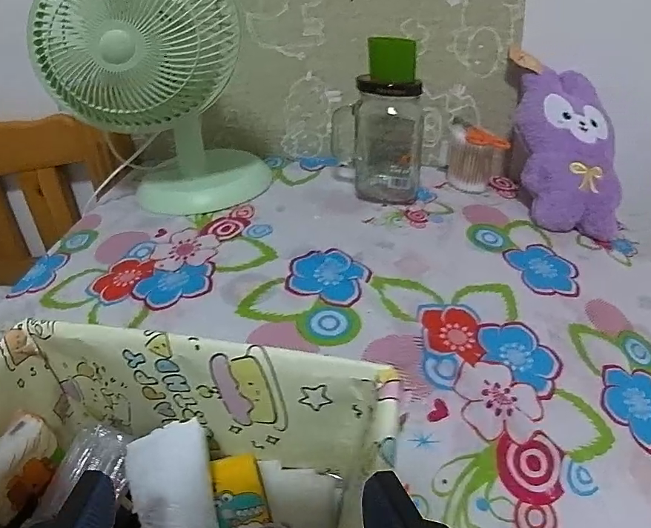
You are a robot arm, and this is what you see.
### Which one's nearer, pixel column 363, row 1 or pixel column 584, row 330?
pixel column 584, row 330

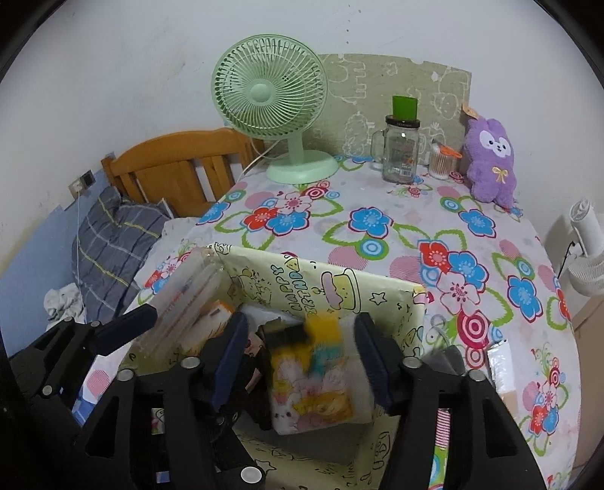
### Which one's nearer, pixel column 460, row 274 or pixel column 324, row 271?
pixel column 324, row 271

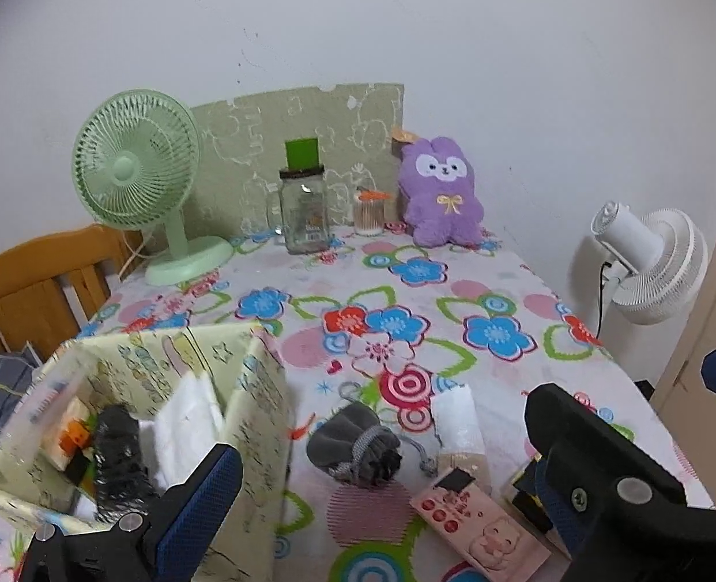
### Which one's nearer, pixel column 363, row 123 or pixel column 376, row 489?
pixel column 376, row 489

